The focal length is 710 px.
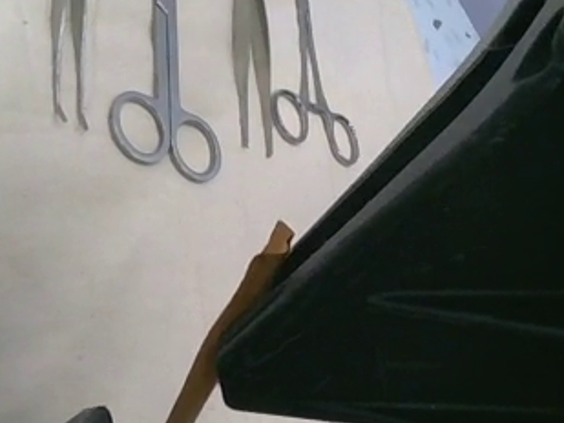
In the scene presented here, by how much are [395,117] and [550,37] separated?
0.361 m

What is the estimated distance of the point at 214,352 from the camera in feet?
0.410

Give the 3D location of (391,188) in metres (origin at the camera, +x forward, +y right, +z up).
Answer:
(0.106, 0.016, 0.003)

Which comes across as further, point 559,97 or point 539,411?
point 539,411

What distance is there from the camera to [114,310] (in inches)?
9.31

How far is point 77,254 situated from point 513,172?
6.80 inches

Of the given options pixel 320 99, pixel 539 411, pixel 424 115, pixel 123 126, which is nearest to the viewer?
pixel 539 411

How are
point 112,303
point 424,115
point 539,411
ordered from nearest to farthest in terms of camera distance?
1. point 539,411
2. point 424,115
3. point 112,303

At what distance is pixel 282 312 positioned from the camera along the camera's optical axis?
114 mm

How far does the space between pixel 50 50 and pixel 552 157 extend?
207 millimetres

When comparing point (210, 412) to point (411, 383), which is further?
point (210, 412)

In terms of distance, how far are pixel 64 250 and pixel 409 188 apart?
6.26 inches

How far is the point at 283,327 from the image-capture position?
0.114m

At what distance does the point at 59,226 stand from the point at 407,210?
0.527 feet

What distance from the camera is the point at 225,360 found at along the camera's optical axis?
0.121m

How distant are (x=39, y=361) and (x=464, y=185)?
158 mm

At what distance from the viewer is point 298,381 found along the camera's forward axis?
0.387 ft

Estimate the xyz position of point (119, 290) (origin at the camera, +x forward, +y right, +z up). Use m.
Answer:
(0.242, -0.056, -0.027)

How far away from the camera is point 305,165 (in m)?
0.352

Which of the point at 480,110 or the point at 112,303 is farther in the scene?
the point at 112,303

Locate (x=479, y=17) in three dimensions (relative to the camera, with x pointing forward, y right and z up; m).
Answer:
(0.635, 0.169, 0.165)

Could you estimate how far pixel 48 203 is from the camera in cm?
23.2

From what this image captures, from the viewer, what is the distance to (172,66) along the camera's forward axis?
11.80 inches
